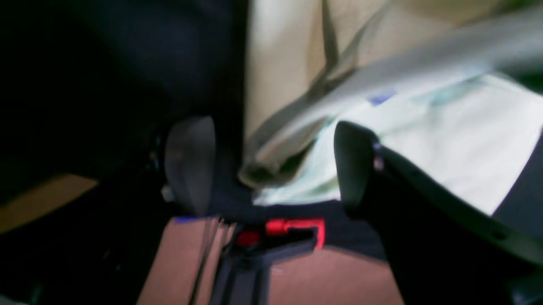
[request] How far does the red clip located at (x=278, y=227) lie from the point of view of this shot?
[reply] about 22.1 cm
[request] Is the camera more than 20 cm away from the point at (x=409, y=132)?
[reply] no
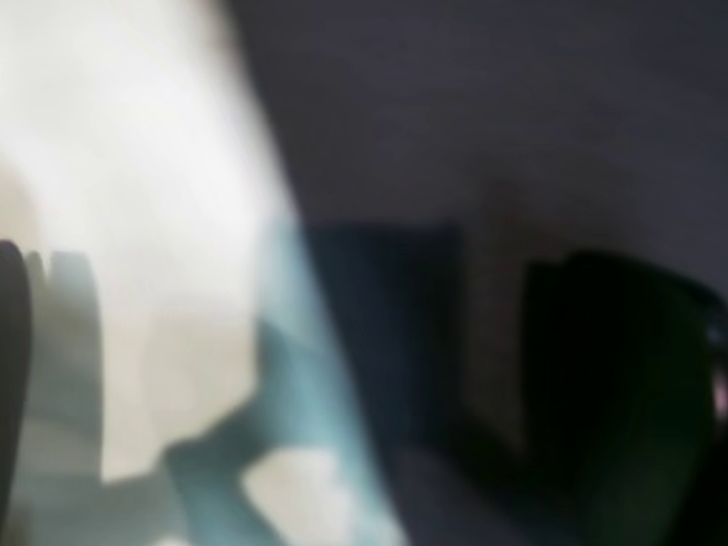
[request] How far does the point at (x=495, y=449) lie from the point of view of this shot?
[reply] about 13.8 cm
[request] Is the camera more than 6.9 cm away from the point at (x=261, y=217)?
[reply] yes
